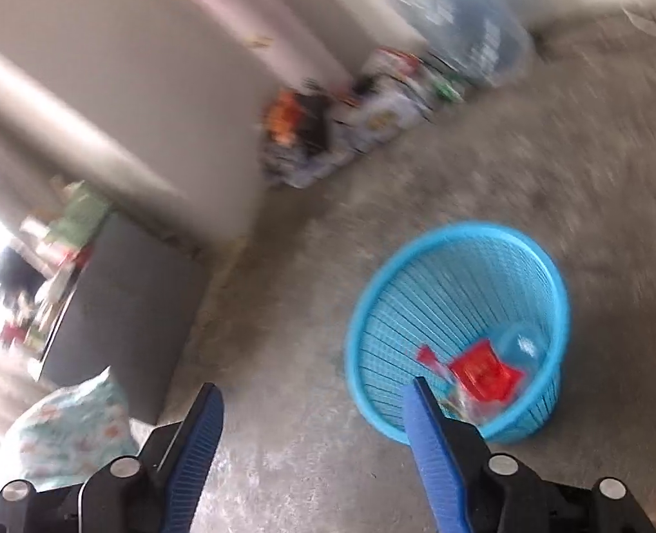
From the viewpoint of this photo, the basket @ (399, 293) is 49.0 cm away.
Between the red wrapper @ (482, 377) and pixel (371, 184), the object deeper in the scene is pixel (371, 184).
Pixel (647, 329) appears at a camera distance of 40.3 cm.
